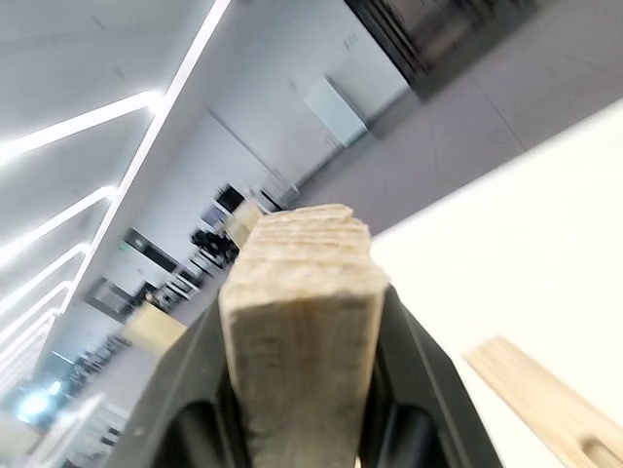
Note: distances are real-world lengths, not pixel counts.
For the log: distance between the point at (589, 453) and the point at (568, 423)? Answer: 2.0 cm
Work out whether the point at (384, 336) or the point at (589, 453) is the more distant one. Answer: the point at (589, 453)
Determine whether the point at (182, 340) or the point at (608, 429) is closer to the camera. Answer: the point at (182, 340)
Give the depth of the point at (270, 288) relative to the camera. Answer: 5.2 cm
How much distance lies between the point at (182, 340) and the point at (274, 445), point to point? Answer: 2.9 cm
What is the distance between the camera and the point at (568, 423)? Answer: 16.9 cm
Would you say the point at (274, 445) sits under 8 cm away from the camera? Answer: yep
